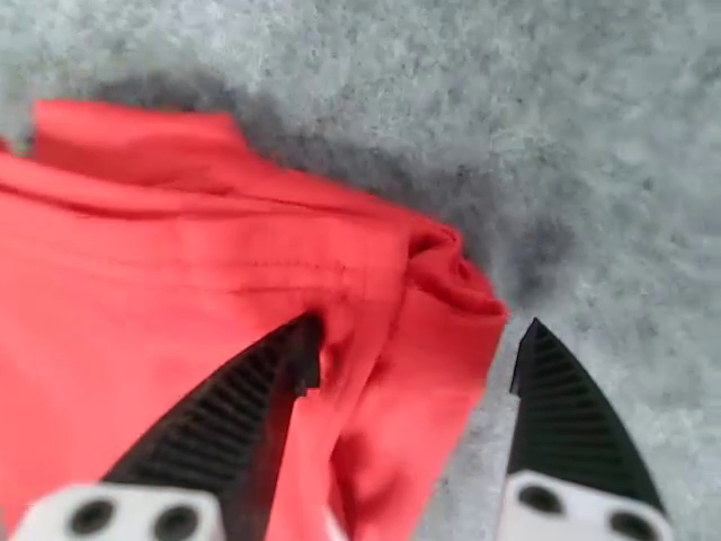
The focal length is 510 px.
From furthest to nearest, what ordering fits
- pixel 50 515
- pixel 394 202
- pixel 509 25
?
pixel 394 202, pixel 509 25, pixel 50 515

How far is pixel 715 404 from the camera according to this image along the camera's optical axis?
122 millimetres

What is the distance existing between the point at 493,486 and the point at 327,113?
116mm

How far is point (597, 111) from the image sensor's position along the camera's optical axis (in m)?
0.11

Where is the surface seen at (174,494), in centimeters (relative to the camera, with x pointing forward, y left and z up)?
(7.6, 2.7, -3.4)

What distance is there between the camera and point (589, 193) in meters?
0.11

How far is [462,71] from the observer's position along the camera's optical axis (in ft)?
0.37

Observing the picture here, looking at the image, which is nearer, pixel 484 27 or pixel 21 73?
pixel 484 27

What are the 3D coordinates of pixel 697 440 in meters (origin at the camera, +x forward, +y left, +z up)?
(0.127, -0.086, -0.044)

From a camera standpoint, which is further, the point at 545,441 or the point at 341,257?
the point at 341,257

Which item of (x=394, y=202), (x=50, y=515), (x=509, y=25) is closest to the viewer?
(x=50, y=515)

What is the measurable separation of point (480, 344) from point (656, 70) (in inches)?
2.62

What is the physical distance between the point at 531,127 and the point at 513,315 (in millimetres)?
46

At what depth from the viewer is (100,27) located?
0.14 meters

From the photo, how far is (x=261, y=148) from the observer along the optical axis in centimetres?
13.6

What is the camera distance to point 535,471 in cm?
7.9

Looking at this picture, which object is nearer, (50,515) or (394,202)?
(50,515)

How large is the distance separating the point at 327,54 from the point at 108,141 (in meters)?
0.06

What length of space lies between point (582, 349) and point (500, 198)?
4.4 cm

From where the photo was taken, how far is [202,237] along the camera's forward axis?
0.411ft

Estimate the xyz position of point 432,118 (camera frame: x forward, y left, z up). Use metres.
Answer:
(0.119, -0.018, 0.033)

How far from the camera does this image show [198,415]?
94mm

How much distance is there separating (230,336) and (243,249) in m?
0.03
